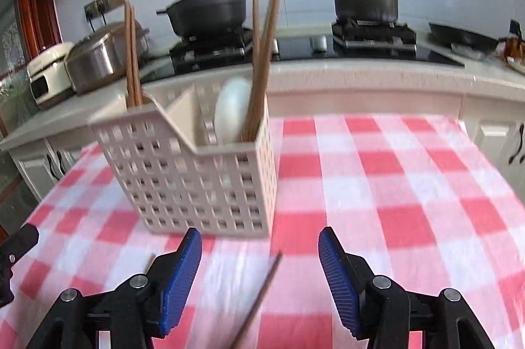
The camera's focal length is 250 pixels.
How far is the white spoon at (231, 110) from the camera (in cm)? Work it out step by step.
Actual size ~ 3.0 cm
Edge pixels: (214, 107), (247, 113)
Size in pixels = sqrt((247 - 214)**2 + (113 - 107)**2) = 34 px
Distance from the camera = focal length * actual size / size in pixels = 250 * 3.0 / 34 = 22.1 cm
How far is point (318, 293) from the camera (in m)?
0.185
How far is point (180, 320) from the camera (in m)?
0.178
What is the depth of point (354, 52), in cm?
48.5
